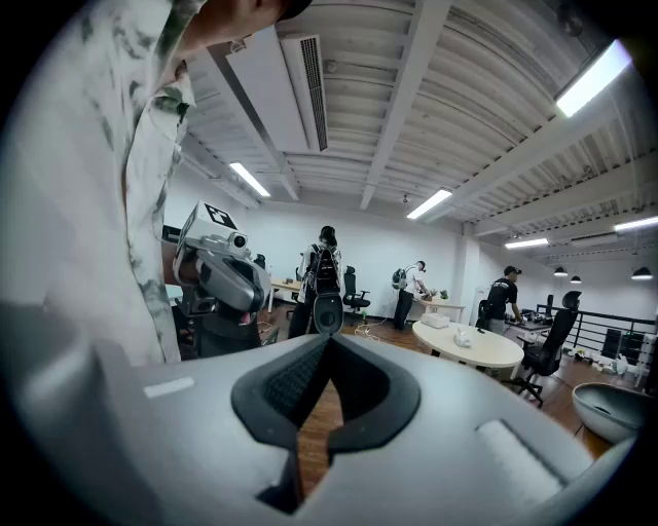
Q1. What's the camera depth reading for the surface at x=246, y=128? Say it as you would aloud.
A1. five feet

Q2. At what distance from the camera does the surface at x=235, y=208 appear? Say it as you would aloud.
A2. thirteen feet

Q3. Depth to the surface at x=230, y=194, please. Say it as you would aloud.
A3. ten feet

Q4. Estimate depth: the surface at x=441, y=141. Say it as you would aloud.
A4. five feet

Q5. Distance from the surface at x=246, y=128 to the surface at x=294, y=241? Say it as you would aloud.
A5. nine feet

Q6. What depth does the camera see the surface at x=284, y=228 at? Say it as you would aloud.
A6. thirteen feet

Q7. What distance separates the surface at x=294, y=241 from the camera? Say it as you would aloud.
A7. thirteen feet

